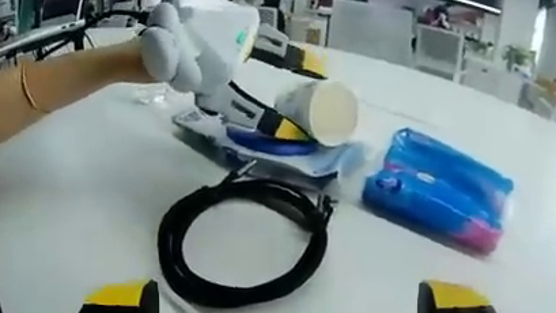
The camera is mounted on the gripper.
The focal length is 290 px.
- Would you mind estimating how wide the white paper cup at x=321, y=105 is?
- 0.078 m
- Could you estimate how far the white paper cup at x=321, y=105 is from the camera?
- 0.291 m
